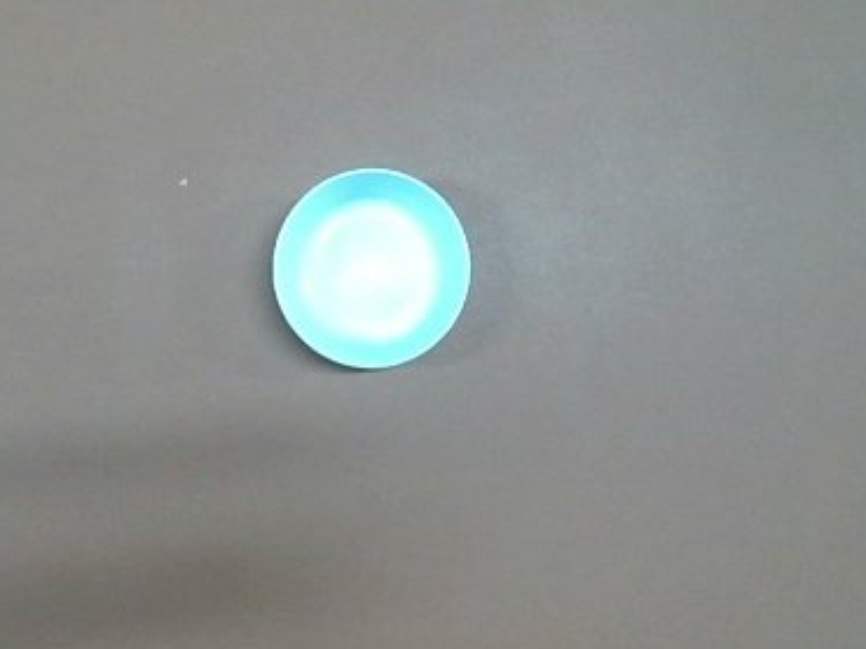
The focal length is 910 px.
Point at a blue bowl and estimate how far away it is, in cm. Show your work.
Position in the image: (373, 249)
Edges: (372, 169), (372, 369)
Apparent span = 369 - 169 = 200 px
Actual span ≈ 12.5 cm
Distance from the camera = focal length · actual span / apparent span = 910 · 12.5 / 200 = 56.9 cm
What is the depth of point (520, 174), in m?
0.58
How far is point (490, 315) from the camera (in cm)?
59.5
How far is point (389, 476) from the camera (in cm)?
61.0
